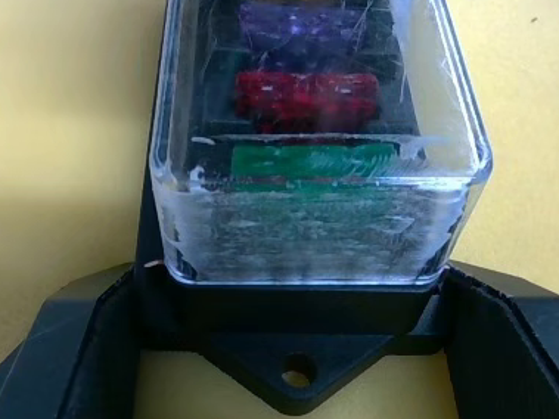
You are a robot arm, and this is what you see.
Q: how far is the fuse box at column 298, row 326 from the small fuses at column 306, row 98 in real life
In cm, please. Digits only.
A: 3.3
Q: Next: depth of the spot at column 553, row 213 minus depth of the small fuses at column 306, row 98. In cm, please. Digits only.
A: 4.4
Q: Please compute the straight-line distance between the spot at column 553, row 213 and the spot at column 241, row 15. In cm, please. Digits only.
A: 7.7
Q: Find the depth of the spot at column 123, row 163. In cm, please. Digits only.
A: 11.9
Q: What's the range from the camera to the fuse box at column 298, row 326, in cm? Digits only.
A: 8.6
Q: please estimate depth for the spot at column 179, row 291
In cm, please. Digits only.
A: 8.1
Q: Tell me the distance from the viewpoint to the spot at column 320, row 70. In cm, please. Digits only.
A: 8.4
